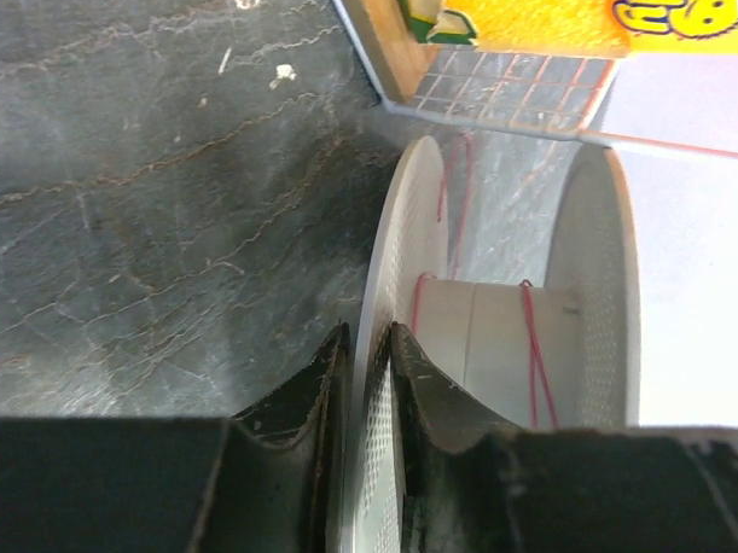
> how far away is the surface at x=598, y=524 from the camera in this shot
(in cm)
Its depth is about 2.9 centimetres.
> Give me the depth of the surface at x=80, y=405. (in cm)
It's roughly 13.1 centimetres from the lens.
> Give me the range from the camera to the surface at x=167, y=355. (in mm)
Estimated at 149 millimetres.
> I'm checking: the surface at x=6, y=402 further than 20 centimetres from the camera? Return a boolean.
False
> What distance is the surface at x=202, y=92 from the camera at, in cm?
The depth is 13.0 centimetres.
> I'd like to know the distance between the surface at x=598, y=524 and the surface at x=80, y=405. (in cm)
Around 14.0 centimetres, point to point.
